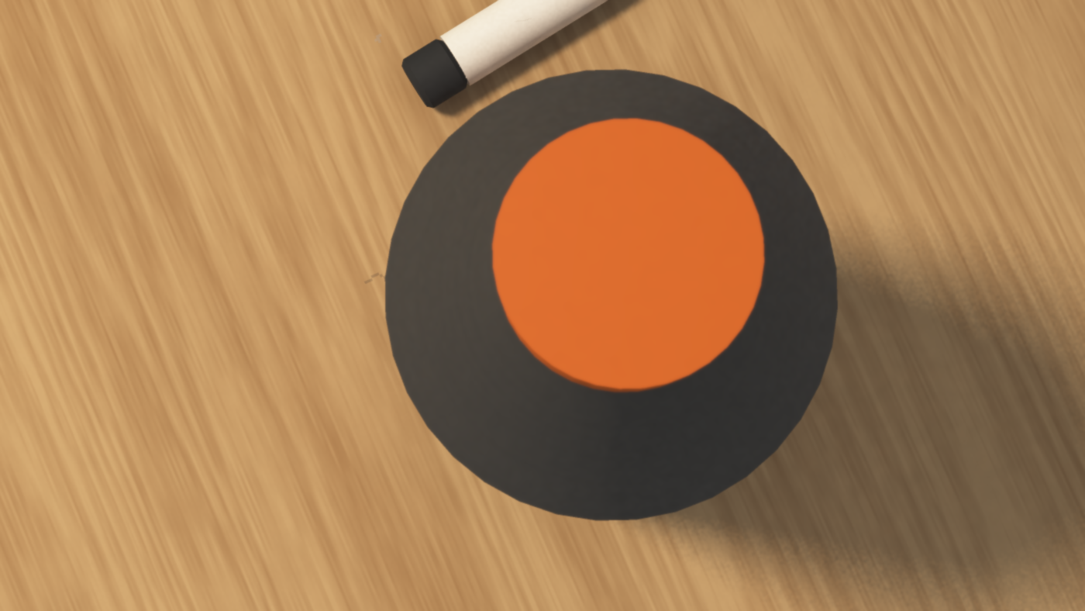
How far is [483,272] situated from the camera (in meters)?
0.213

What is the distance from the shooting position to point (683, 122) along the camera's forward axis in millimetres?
226

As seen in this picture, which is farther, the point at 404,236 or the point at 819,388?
the point at 819,388

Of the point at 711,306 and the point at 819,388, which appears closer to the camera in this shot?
the point at 711,306

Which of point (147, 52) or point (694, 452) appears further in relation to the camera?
point (147, 52)

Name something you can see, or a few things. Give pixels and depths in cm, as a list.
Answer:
- bottle [611,295]: 18.8 cm

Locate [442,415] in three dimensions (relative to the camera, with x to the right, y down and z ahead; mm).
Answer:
(-14, 15, 233)

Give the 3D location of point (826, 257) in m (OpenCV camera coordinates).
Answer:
(0.039, -0.007, 0.237)

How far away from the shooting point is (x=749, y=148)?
231 mm

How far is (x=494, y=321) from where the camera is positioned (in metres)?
0.212

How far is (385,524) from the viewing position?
0.353 meters

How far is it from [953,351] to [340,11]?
0.147m

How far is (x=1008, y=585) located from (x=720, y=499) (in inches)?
2.43

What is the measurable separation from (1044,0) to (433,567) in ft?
0.575

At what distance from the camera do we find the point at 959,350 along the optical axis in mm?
356

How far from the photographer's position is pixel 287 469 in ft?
1.163

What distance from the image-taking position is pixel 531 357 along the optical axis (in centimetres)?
20.9

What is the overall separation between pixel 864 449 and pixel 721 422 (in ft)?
0.459
